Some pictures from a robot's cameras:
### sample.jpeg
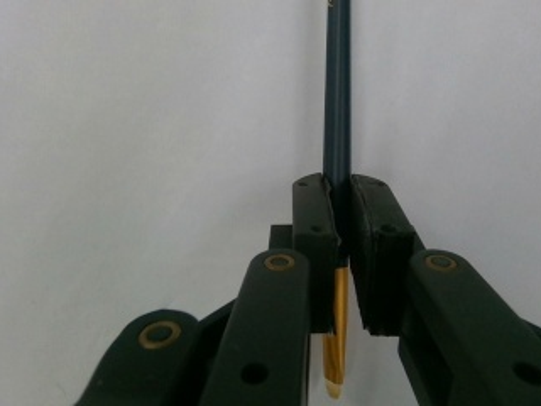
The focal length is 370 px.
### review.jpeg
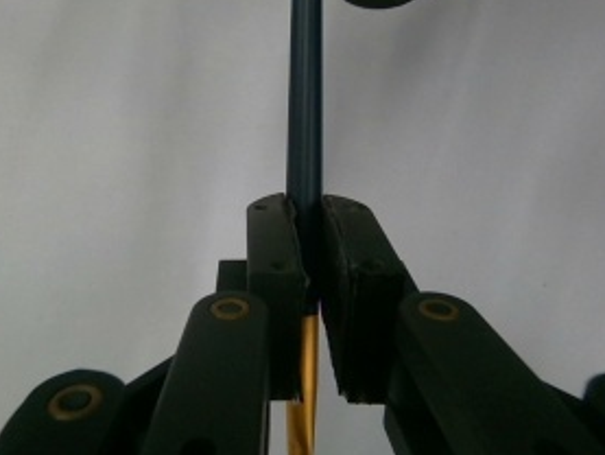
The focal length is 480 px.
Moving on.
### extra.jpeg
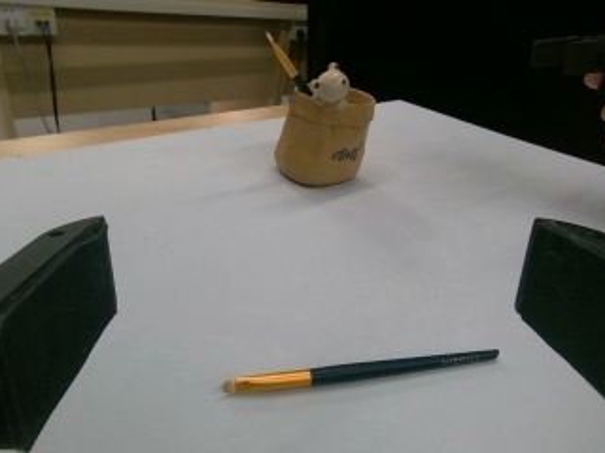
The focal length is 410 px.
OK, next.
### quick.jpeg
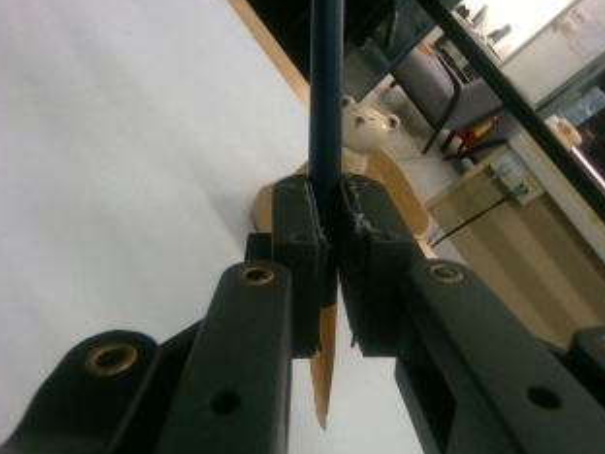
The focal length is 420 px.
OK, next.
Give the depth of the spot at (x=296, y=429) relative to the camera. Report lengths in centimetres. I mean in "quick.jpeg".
about 20.0 cm
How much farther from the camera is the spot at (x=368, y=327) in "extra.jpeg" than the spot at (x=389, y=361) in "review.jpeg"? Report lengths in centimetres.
15.7 cm
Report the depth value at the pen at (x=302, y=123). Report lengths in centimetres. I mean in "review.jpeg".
about 9.0 cm
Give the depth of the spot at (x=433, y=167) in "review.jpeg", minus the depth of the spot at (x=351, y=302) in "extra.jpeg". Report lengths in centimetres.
-7.8 cm
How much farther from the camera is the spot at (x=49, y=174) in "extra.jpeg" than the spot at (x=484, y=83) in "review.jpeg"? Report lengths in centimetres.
15.0 cm
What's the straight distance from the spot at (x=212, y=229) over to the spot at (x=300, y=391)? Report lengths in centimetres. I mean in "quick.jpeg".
about 9.9 cm
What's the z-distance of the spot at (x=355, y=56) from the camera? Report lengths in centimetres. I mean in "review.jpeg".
about 17.0 cm
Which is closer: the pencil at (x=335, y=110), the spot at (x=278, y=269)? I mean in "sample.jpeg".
the spot at (x=278, y=269)
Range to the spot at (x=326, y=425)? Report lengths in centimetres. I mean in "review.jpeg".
about 16.5 cm
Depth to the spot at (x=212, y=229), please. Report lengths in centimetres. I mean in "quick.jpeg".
about 24.0 cm
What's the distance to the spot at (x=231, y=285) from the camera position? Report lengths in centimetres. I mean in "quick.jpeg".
about 7.1 cm
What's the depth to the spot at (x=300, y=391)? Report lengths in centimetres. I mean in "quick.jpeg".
about 21.6 cm
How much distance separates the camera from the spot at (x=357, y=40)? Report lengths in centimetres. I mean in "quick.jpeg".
about 146.2 cm
